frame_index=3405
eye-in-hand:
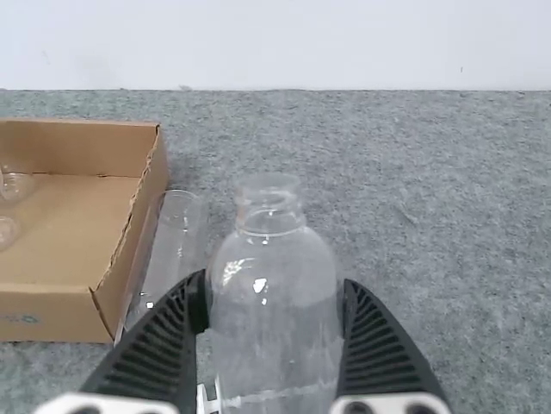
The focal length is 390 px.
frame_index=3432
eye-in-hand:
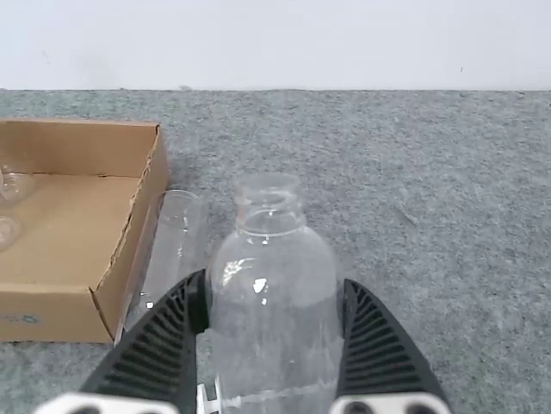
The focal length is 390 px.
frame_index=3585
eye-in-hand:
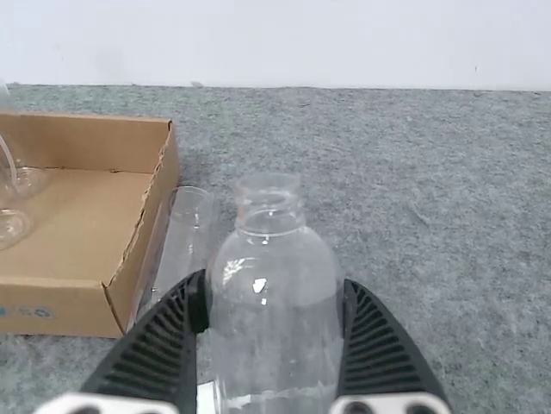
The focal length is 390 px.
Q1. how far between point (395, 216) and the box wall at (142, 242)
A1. about 7.9 inches

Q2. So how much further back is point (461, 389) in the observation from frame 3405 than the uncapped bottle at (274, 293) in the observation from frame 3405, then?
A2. about 4.0 inches

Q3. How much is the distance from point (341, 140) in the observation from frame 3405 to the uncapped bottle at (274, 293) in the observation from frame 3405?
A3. about 11.9 inches

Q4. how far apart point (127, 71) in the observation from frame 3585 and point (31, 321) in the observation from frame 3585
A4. about 12.6 inches

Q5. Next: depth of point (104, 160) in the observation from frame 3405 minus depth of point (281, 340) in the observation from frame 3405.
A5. about 7.6 inches

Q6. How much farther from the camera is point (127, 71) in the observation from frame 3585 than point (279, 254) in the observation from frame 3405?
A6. 12.3 inches

